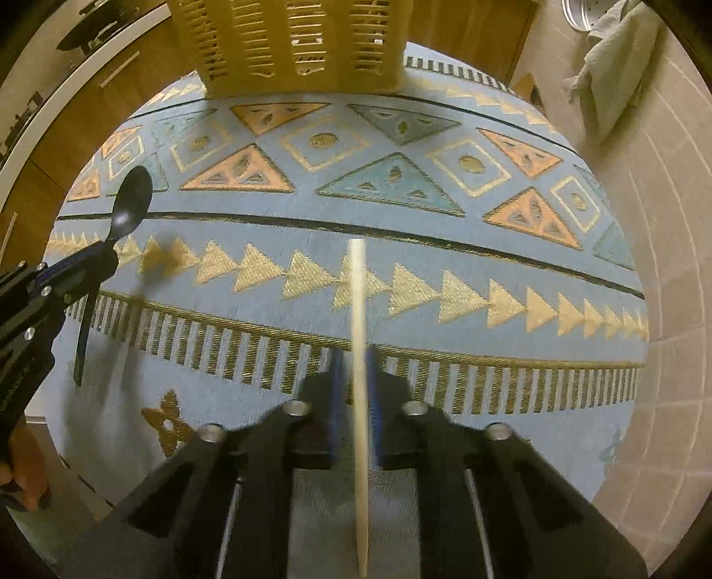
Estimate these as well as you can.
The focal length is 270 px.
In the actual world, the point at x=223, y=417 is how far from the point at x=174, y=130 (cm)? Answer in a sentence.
The vector from the point at x=223, y=417 to the point at x=174, y=130 has a length of 23.5 centimeters.
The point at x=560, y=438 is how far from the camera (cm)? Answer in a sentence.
Looking through the camera, the point at x=560, y=438 is about 11.5 centimeters away.
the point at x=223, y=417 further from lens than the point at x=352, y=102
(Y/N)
N
